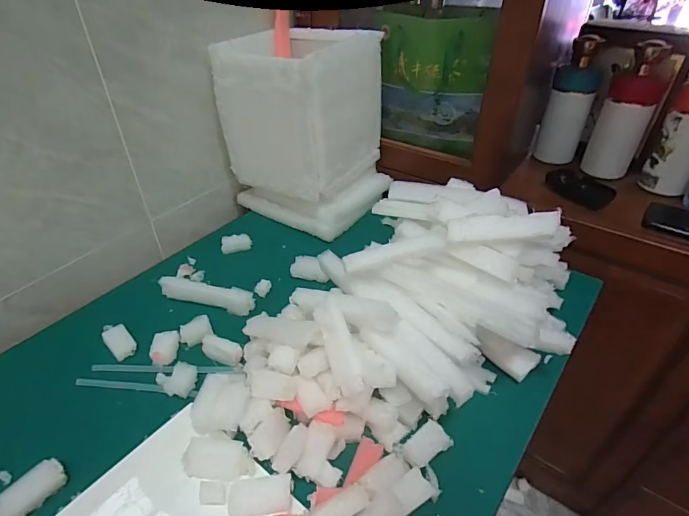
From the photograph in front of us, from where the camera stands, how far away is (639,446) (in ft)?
2.882

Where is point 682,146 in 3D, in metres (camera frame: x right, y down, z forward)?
(0.530, -0.175, 0.686)

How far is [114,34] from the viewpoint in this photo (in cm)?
55.1

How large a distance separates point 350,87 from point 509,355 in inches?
17.89

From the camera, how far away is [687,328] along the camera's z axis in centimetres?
69.5

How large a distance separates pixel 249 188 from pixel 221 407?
0.470 m

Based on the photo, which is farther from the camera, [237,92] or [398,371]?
[237,92]

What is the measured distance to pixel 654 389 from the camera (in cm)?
78.1

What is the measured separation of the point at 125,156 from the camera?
0.628m

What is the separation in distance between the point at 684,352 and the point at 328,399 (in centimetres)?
63.2

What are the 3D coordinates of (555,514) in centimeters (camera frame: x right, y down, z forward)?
(51.7, 63.1, 105.7)

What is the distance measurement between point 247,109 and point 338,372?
46.6 centimetres

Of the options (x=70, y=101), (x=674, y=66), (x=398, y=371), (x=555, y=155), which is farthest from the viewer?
(x=555, y=155)

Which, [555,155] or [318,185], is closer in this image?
[318,185]

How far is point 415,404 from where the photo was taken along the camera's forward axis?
474 mm

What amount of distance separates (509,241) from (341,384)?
25.1cm

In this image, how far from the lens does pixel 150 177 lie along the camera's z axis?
67.6cm

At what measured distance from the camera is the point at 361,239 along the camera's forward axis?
73.6cm

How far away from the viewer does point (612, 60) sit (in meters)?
0.715

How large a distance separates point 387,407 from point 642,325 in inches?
21.97

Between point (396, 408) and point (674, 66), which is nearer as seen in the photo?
point (396, 408)

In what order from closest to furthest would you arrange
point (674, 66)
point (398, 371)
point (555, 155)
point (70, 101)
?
1. point (398, 371)
2. point (70, 101)
3. point (674, 66)
4. point (555, 155)

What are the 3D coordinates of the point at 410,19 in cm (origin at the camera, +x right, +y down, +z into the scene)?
(11.4, -41.7, 73.8)
